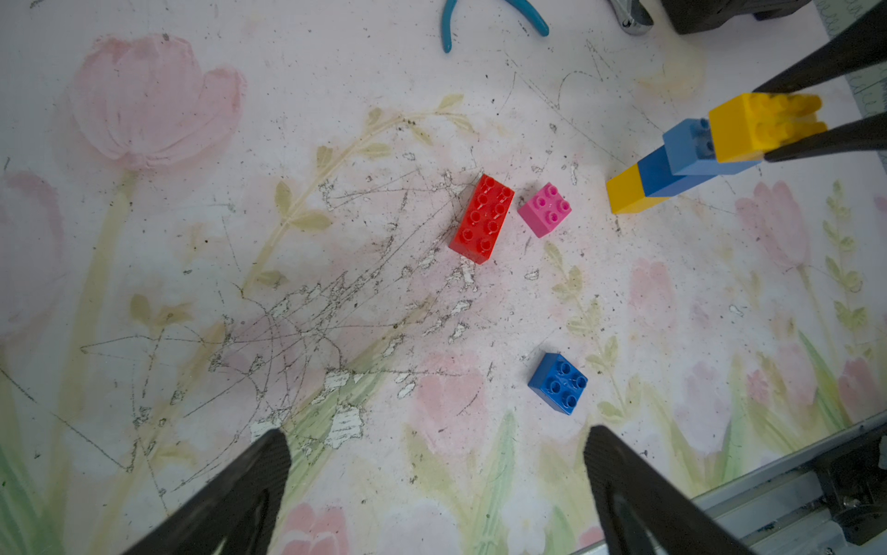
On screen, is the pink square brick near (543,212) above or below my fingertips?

above

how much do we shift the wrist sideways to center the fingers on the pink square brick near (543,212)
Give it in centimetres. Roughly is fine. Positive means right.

9

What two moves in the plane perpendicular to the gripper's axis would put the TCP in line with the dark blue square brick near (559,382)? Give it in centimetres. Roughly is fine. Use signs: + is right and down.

(9, 9)

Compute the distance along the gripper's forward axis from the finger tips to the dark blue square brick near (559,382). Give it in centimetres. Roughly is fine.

11

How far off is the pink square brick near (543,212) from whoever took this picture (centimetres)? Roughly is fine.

27

